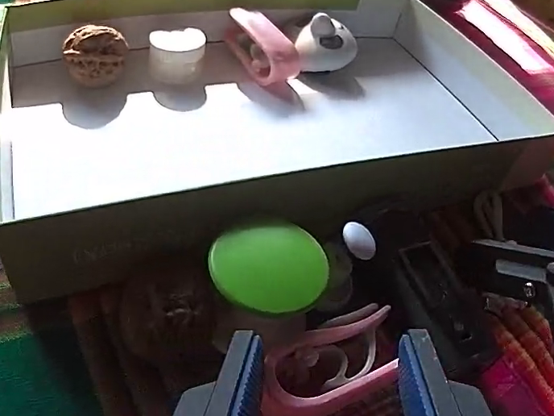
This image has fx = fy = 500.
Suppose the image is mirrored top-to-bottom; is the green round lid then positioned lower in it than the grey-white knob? no
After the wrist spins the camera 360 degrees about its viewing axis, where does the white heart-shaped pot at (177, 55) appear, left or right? left
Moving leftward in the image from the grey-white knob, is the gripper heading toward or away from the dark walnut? toward
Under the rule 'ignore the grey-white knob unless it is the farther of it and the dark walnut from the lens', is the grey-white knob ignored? no
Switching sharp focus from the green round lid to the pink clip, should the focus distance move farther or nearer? farther
